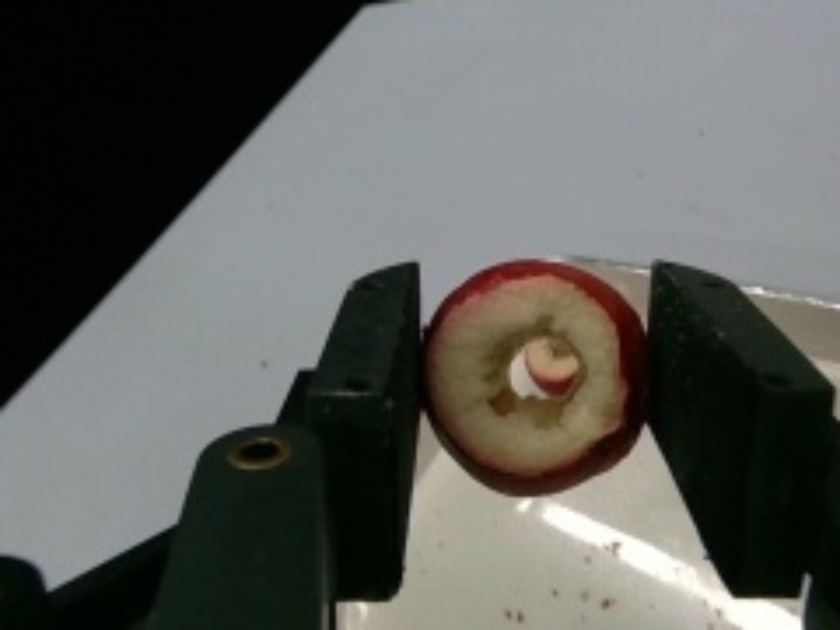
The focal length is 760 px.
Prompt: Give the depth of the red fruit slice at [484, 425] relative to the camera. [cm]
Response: 8.2

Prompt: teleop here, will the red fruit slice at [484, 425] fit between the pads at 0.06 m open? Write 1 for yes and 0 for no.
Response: 1

